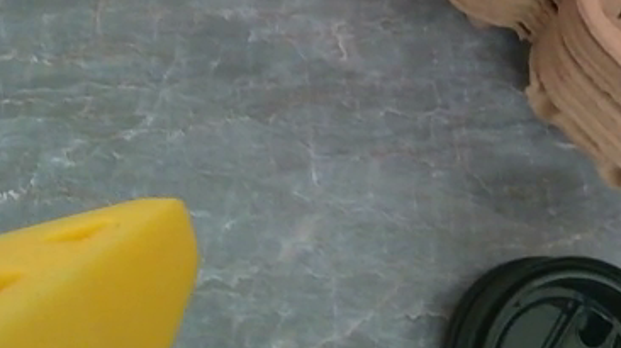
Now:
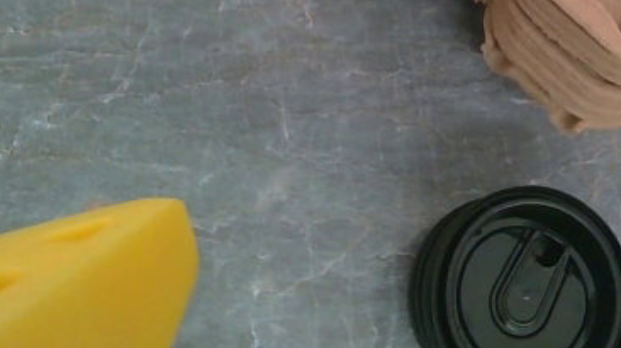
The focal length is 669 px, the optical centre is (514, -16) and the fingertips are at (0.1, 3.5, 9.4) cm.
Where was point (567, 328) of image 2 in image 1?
out of view
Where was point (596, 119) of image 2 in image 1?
out of view
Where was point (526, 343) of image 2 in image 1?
out of view
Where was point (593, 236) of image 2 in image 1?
out of view
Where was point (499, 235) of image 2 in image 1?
[540, 306]
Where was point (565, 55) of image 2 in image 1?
[618, 108]
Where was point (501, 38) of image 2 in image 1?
[547, 82]
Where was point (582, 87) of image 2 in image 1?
out of view
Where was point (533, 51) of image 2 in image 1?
[582, 101]
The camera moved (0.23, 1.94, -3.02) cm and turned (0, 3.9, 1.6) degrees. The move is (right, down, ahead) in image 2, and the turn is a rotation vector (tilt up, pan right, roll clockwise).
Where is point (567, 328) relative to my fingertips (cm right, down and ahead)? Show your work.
Match in image 1: out of view, so can't triangulate
Estimated depth ≈ 30.2 cm
Right of the camera = (x - centre x) · depth / focal length = (567 - 514) · 30.2 / 669 = 2.4 cm
Down from the camera = (y - centre y) · depth / focal length = (328 - (-16)) · 30.2 / 669 = 15.5 cm
From the fingertips = (right, down, depth) - fingertips = (2.4, 15.5, 30.2) - (0.1, 3.5, 9.4) = (2.3, 12.0, 20.8) cm
Would closing now pinch that exact spot? no
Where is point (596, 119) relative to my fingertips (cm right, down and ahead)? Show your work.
Match in image 1: out of view, so can't triangulate
Estimated depth ≈ 35.1 cm
Right of the camera = (x - centre x) · depth / focal length = (596 - 514) · 35.1 / 669 = 4.3 cm
Down from the camera = (y - centre y) · depth / focal length = (119 - (-16)) · 35.1 / 669 = 7.1 cm
From the fingertips = (right, down, depth) - fingertips = (4.3, 7.1, 35.1) - (0.1, 3.5, 9.4) = (4.2, 3.6, 25.7) cm
Would closing now pinch that exact spot? no
